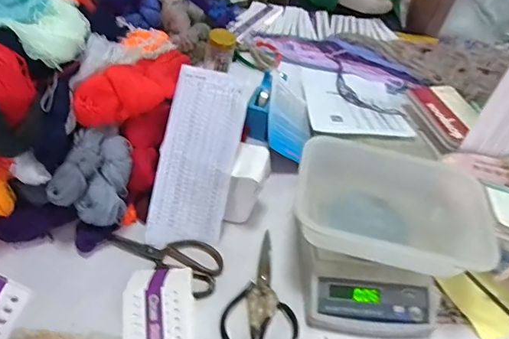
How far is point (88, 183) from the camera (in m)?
0.65
